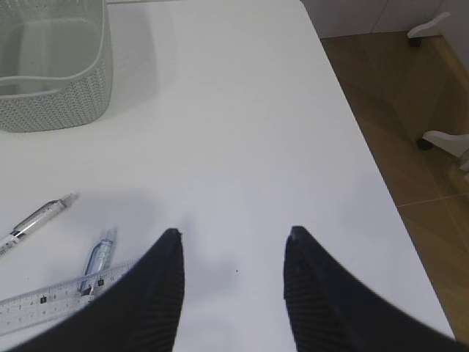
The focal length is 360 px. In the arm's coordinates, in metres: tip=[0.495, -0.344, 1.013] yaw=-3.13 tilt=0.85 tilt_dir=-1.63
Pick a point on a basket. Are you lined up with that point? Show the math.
Basket: pixel (50, 66)
Where the gripper would land, going straight down: (208, 291)
Offset right in the image: about -0.196 m
Offset up in the image: about 0.264 m
Image right, in the arm's axes = (cos(yaw), sin(yaw)) = (cos(-3.13), sin(-3.13)) = (-1.000, -0.012)
Image up, in the arm's axes = (-sin(yaw), cos(yaw)) = (0.012, -1.000)
Move = offset right * image right + offset up * image up = -0.196 * (-1.000, -0.012) + 0.264 * (0.012, -1.000) = (0.199, -0.262) m
New position = tip + move = (0.495, -0.344) + (0.199, -0.262) = (0.694, -0.606) m
Length of the move = sqrt(0.199^2 + (-0.262)^2) = 0.329 m
Lined up (within 0.02 m)? 0.329 >= 0.02, so no
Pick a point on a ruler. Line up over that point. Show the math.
Ruler: pixel (45, 303)
Where the gripper would land, going straight down: (208, 291)
Offset right in the image: about -0.141 m
Offset up in the image: about -0.009 m
Image right, in the arm's axes = (cos(yaw), sin(yaw)) = (cos(-3.13), sin(-3.13)) = (-1.000, -0.012)
Image up, in the arm's axes = (-sin(yaw), cos(yaw)) = (0.012, -1.000)
Move = offset right * image right + offset up * image up = -0.141 * (-1.000, -0.012) + (-0.009) * (0.012, -1.000) = (0.141, 0.011) m
New position = tip + move = (0.495, -0.344) + (0.141, 0.011) = (0.636, -0.333) m
Length of the move = sqrt(0.141^2 + 0.011^2) = 0.141 m
Lined up before the move (within 0.02 m)? 0.141 >= 0.02, so no
